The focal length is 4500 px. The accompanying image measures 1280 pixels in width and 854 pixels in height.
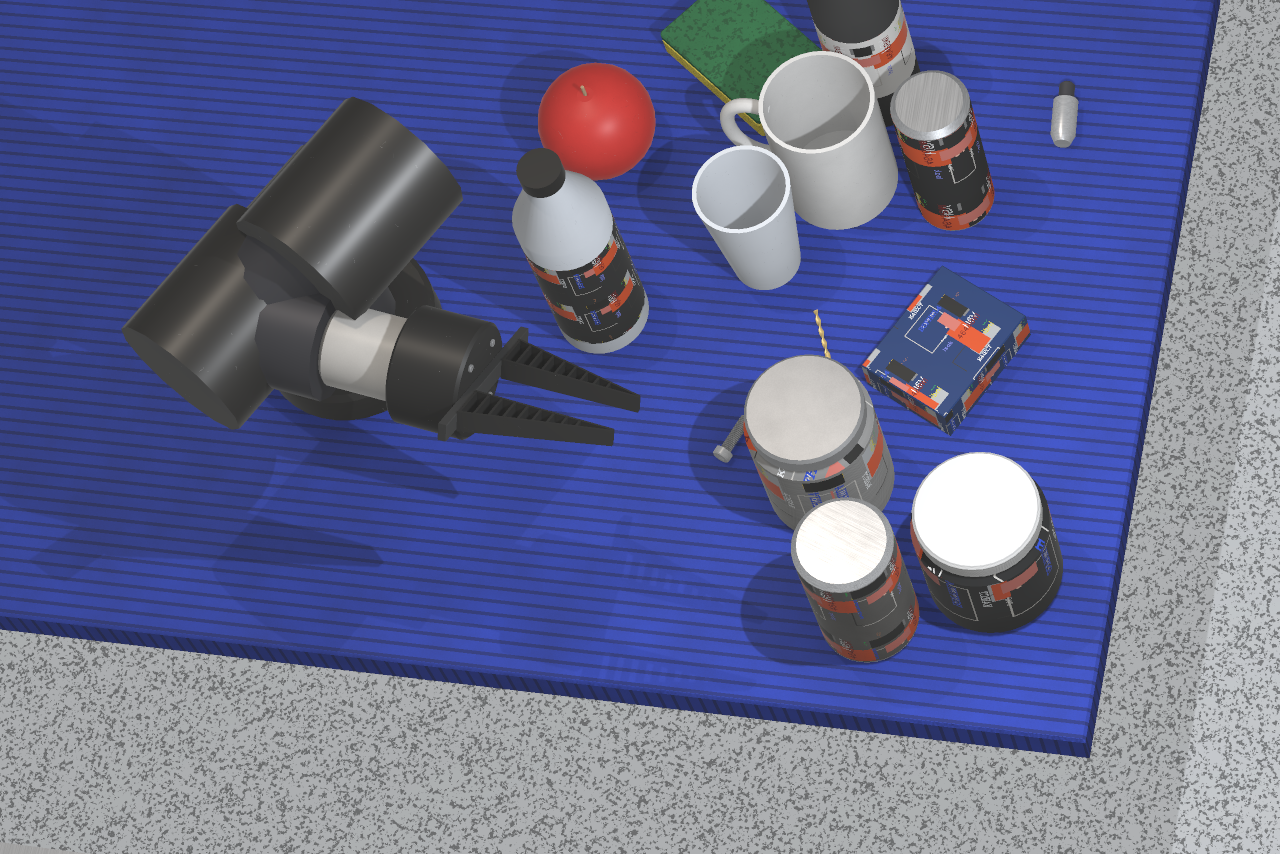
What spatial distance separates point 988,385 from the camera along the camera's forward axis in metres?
3.007

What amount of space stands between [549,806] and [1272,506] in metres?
0.651

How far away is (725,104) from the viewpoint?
3050 millimetres

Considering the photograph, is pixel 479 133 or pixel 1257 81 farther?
pixel 1257 81

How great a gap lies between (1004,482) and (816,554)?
130mm

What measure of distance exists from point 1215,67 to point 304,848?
1041 millimetres

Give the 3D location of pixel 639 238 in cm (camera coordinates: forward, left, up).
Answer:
(311.5, 0.0, 13.0)

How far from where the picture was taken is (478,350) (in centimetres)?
279.8

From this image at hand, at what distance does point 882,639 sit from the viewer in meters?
2.909

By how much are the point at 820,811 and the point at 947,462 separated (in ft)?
2.860

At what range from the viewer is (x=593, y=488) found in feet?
9.963

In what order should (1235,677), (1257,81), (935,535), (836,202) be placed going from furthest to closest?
(1257,81)
(1235,677)
(836,202)
(935,535)

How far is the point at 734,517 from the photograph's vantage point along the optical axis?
3006 mm

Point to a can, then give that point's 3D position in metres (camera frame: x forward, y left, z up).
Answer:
(855,579), at (2.834, -0.136, -0.096)

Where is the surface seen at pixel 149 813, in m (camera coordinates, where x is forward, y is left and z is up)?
(3.821, 0.416, -0.328)

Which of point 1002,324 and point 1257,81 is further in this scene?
point 1257,81

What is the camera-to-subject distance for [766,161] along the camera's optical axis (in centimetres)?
301.4

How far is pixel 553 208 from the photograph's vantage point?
2.932 m

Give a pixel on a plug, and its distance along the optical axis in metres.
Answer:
[1064, 115], 3.070 metres
